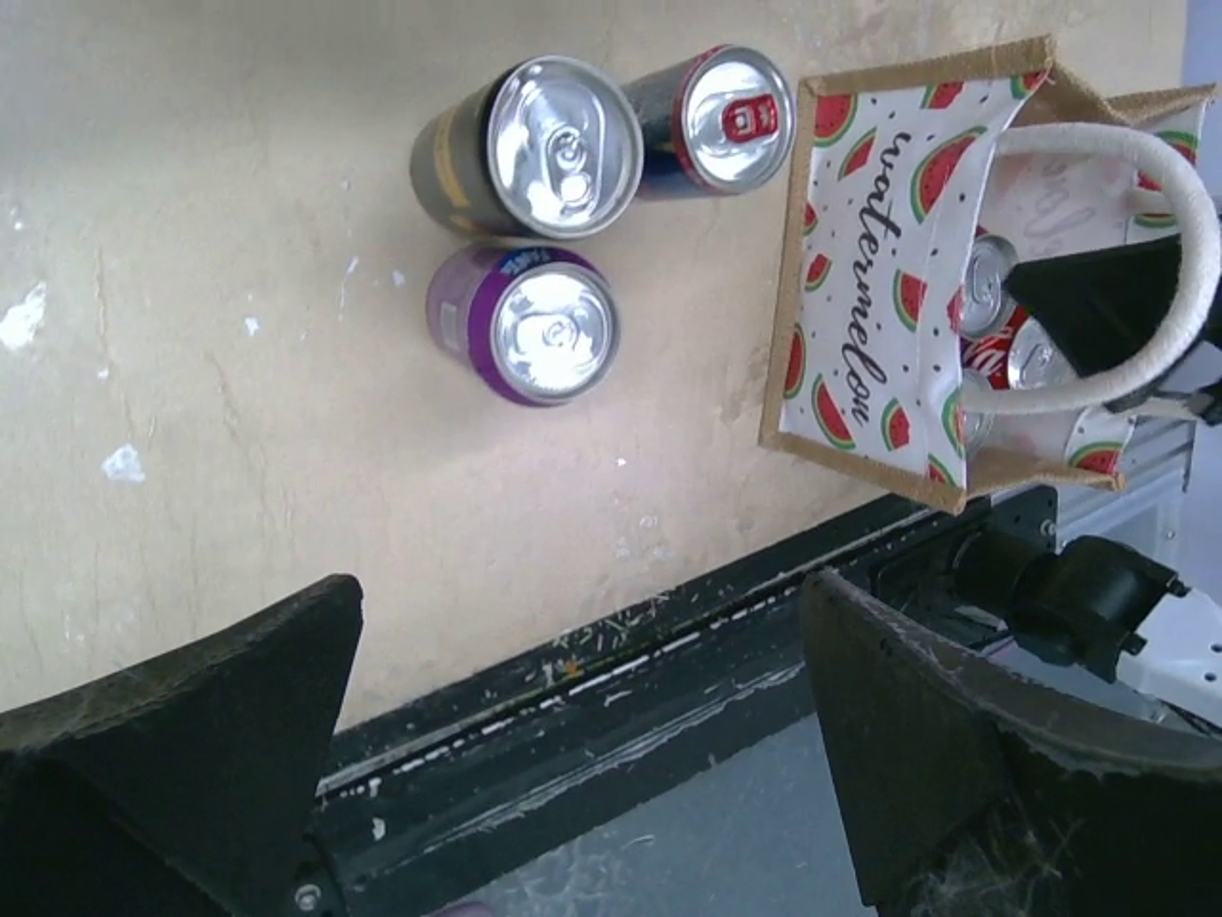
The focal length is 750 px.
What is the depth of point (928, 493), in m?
0.37
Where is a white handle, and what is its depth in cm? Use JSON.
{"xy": [1190, 201], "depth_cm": 24.2}
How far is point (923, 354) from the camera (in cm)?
35.2
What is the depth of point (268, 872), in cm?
11.0
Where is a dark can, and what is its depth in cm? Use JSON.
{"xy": [537, 153], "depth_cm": 23.6}
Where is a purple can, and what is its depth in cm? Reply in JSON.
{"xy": [527, 316], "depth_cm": 28.3}
